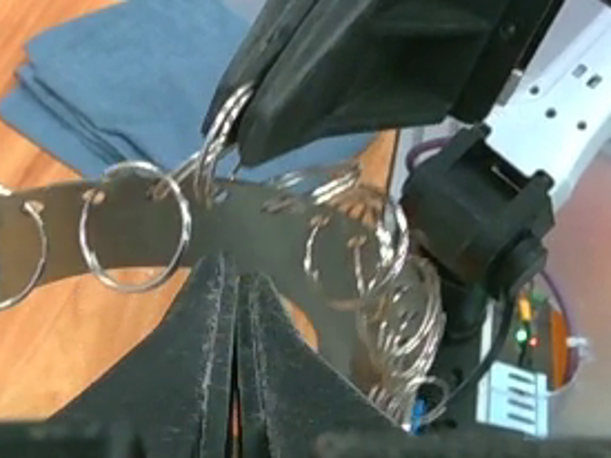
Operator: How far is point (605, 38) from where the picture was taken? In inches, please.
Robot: Somewhere near 19.9 in.
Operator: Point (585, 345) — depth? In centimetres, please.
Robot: Looks like 63.3 cm.
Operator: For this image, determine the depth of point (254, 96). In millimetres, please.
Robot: Maybe 151 mm.
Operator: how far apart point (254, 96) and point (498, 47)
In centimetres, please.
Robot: Around 8.2 cm, point to point.
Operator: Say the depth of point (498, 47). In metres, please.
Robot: Its depth is about 0.208 m.
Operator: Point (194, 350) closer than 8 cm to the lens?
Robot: no
